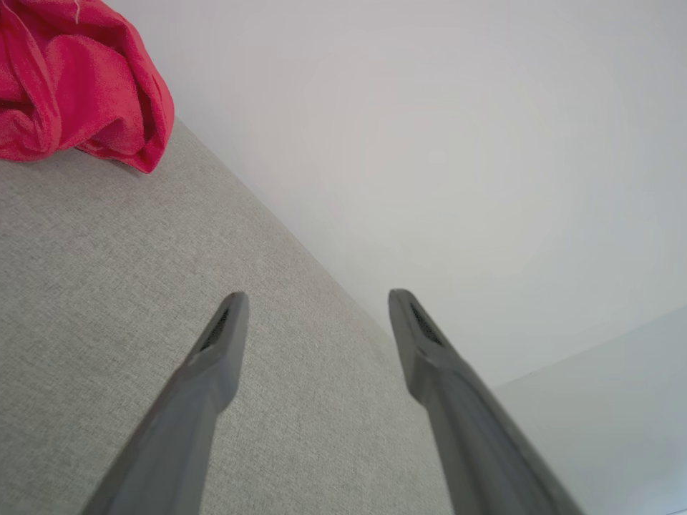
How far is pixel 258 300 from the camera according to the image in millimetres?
296

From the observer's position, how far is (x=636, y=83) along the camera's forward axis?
1.597 feet

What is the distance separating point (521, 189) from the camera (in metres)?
0.576

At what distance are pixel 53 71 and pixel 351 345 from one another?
1.059ft

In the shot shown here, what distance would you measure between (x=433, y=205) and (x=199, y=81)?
1.344 ft

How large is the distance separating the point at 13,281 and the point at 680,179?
819 mm

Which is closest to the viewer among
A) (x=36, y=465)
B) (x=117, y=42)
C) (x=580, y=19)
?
(x=36, y=465)

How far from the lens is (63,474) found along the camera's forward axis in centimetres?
14.5

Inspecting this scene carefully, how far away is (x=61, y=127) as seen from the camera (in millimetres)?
187

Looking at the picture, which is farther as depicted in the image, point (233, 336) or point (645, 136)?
point (645, 136)

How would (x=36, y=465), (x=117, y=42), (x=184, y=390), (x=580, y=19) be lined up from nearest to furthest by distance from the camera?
(x=184, y=390) < (x=36, y=465) < (x=117, y=42) < (x=580, y=19)

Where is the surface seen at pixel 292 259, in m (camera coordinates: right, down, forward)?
(-0.056, 0.002, 0.381)

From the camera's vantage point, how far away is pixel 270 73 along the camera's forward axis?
19.01 inches

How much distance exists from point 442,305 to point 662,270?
39.8 cm

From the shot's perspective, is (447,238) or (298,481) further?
(447,238)

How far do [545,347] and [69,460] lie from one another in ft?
2.750

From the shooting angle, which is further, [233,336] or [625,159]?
[625,159]

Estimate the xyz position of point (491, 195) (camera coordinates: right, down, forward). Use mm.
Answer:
(238, -101, 581)

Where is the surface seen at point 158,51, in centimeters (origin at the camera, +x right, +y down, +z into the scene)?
(-26.2, -29.2, 46.8)

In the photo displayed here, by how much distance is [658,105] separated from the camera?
1.649 feet

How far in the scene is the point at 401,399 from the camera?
383mm

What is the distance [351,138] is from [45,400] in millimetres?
478

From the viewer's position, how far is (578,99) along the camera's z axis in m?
0.498
